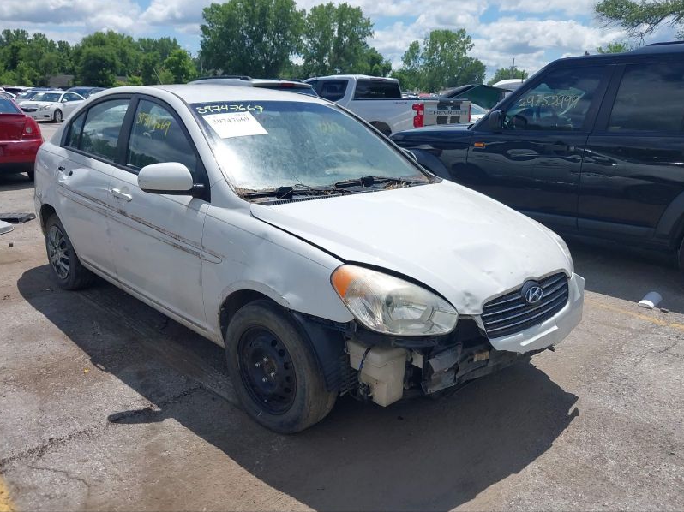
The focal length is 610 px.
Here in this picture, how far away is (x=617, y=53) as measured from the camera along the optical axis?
229 inches

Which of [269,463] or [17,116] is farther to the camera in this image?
[17,116]

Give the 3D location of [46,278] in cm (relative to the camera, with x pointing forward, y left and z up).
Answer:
(574, 275, -21)

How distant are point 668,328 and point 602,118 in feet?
7.09

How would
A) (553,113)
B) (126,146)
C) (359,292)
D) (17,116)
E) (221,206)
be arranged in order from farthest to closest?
1. (17,116)
2. (553,113)
3. (126,146)
4. (221,206)
5. (359,292)

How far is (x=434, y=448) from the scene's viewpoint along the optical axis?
3.18m

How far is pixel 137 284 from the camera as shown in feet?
13.8

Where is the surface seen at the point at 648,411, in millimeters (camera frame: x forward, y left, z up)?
(3553, -1773, -900)

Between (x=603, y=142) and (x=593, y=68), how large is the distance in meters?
0.77

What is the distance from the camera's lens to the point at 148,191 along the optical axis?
11.6ft

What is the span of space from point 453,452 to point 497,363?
51 cm

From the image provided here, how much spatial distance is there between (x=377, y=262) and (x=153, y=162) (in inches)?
76.9

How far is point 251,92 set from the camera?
435 cm

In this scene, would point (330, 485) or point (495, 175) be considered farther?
point (495, 175)

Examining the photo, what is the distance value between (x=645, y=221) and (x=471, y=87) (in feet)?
50.1

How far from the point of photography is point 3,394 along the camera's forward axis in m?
3.69

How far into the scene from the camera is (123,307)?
16.4 ft

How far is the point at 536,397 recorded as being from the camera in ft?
12.1

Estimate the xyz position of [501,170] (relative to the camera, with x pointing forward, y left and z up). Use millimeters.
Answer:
(6543, -1694, 908)

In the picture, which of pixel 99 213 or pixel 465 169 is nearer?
pixel 99 213

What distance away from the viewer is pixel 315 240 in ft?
9.97

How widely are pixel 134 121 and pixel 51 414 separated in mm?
2037

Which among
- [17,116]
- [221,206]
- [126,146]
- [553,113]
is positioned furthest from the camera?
[17,116]
